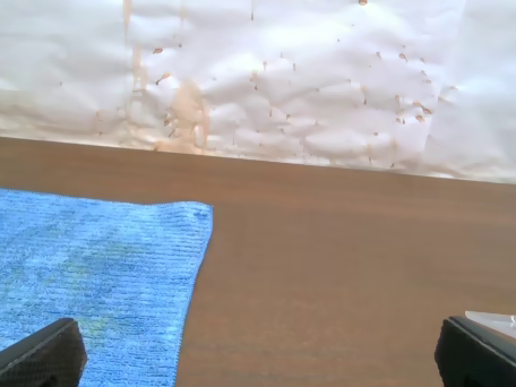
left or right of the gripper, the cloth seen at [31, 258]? left
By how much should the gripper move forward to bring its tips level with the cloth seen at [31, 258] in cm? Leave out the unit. 21.2
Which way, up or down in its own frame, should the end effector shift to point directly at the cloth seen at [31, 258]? down
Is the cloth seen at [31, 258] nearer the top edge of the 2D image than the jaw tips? yes
